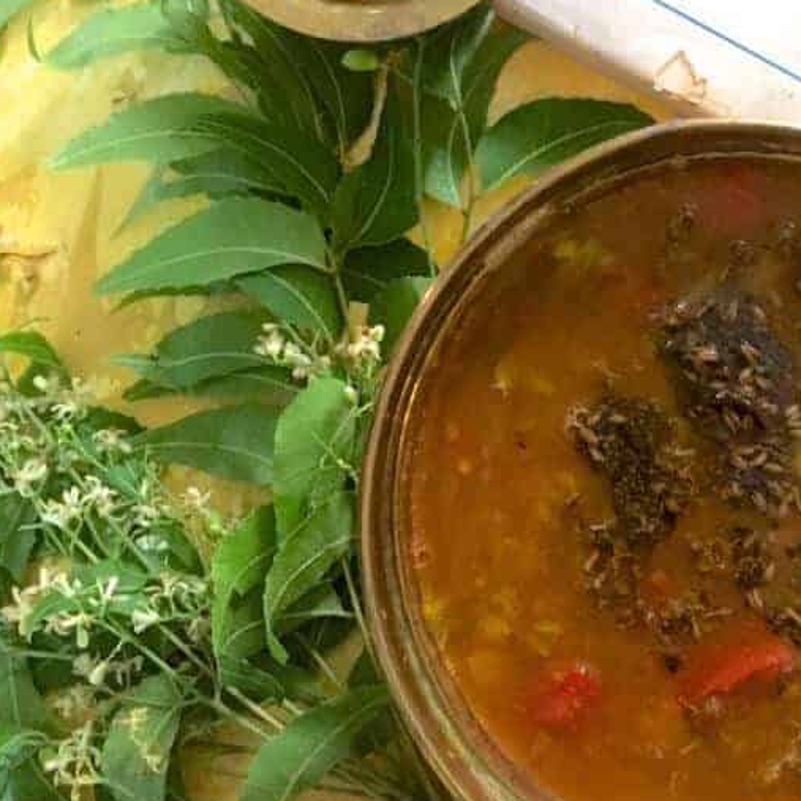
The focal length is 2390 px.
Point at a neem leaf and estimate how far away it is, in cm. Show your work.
Pixel: (220, 247)
Edge pixels: (97, 283), (318, 223)
Apparent span = √((318 - 97)² + (283 - 223)²) = 229 px
True span ≈ 6.0 cm
Depth = focal length × true span / apparent span = 2390 × 6.0 / 229 = 62.6 cm
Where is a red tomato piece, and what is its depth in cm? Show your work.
Pixel: (737, 667)
Edge pixels: (680, 691), (789, 646)
Apparent span = √((789 - 680)² + (691 - 646)²) = 118 px
True span ≈ 2.9 cm
Depth = focal length × true span / apparent span = 2390 × 2.9 / 118 = 58.7 cm
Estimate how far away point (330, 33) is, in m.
0.639
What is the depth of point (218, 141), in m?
0.643
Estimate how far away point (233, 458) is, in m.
0.633
